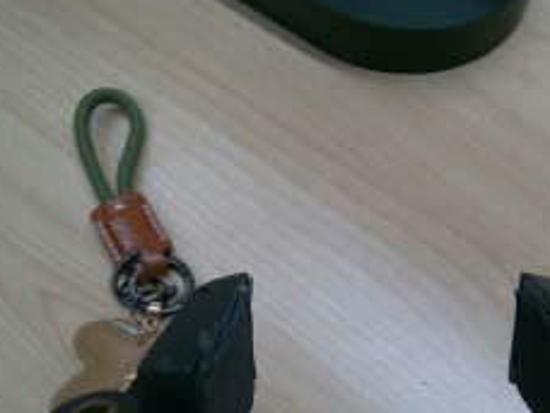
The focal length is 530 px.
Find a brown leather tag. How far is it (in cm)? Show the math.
Pixel: (124, 220)
Endpoints: (109, 252), (157, 225)
Span in pixels = sqrt((157 - 109)^2 + (252 - 225)^2) = 55 px
Real span ≈ 2.3 cm
Depth = focal length * real span / span in pixels = 530 * 2.3 / 55 = 22.2 cm
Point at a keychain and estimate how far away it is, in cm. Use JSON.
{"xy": [112, 341], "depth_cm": 21.7}
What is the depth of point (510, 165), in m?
0.26
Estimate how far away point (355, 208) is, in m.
0.24
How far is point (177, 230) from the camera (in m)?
0.24
